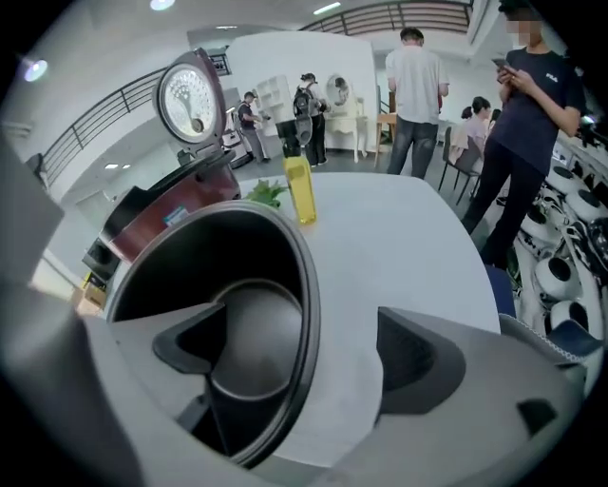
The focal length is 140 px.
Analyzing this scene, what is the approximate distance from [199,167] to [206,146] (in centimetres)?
18.3

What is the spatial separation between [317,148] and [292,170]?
8.344ft

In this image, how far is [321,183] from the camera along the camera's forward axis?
0.440 m

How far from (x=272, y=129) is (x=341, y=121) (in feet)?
5.715

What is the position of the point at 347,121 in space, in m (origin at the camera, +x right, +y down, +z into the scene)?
(0.729, -1.933, 1.919)

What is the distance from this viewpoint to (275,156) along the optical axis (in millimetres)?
3500

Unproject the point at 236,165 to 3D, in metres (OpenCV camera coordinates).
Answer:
(-1.868, -2.032, 3.552)

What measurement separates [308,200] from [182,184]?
24.7cm

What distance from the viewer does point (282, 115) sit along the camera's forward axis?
2782mm

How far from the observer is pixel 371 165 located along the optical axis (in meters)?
2.166

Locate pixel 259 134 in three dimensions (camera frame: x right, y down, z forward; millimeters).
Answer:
(-1055, -2548, 2987)

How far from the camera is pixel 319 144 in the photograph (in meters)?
2.223

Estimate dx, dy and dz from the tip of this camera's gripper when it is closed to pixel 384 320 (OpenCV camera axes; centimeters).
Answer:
(9.2, 3.2, 2.0)

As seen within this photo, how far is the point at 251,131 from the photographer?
2612 millimetres

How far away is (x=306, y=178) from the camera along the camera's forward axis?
0.256m

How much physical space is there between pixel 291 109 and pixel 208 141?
3.434m

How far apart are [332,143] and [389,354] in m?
3.483

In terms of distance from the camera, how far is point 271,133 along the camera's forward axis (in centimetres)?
293.5

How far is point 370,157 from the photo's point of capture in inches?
93.44
